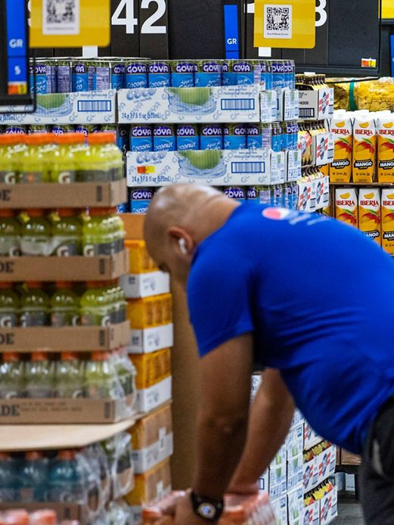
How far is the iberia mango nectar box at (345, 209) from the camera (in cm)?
1161.7
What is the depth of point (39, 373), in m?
6.609
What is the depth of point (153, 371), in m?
6.961
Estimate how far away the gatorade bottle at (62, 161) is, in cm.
662.1
